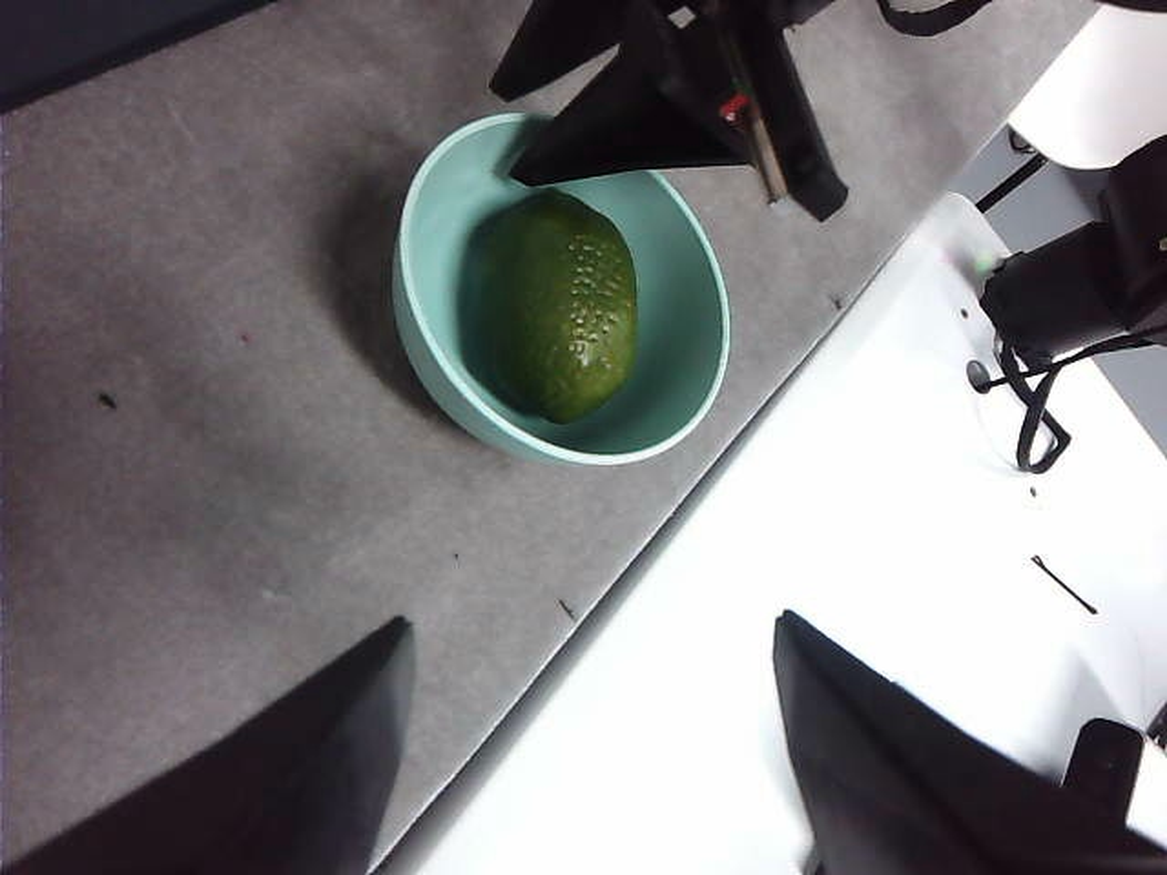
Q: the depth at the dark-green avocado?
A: The camera is separated from the dark-green avocado by 26.4 cm.
